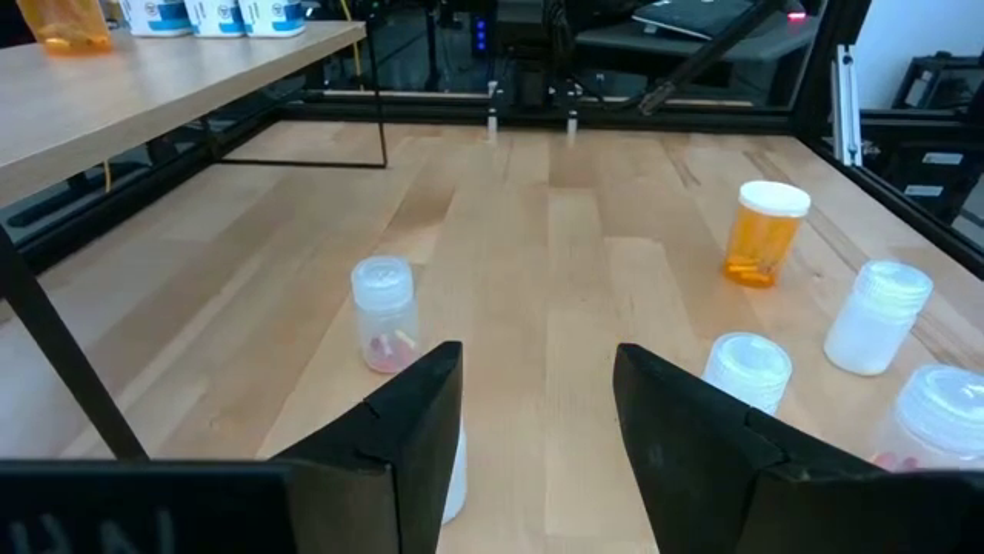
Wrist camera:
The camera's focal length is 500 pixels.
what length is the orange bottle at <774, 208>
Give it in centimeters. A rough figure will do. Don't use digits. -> eight centimetres
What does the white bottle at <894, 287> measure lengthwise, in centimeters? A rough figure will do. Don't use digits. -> seven centimetres
